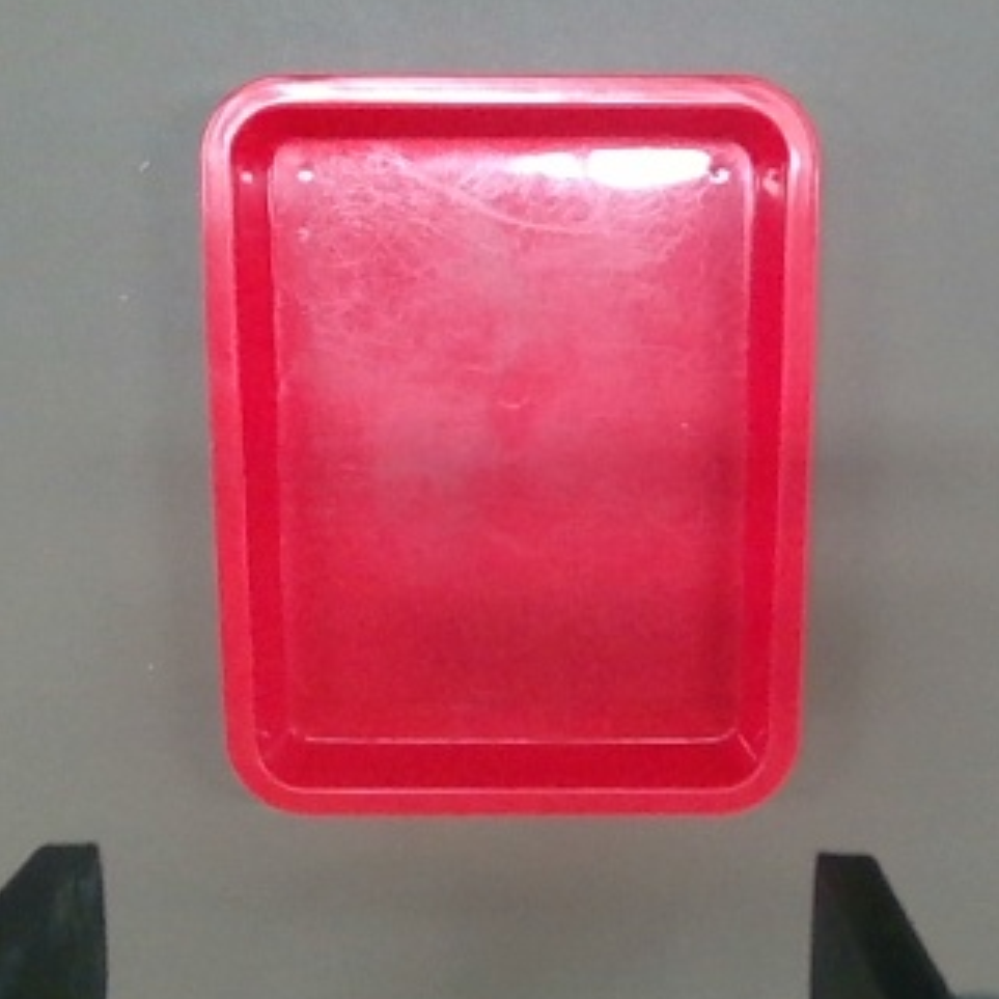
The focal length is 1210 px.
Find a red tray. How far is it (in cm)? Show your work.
Position in the image: (515, 437)
Edge pixels: (510, 79), (510, 813)
Size in the image = 813 - 79 = 734 px
Real size ≈ 32.9 cm
Distance from the camera = focal length × real size / size in the image = 1210 × 32.9 / 734 = 54.2 cm
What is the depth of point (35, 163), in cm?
54.0
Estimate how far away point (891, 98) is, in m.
0.54
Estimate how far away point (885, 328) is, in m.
0.55
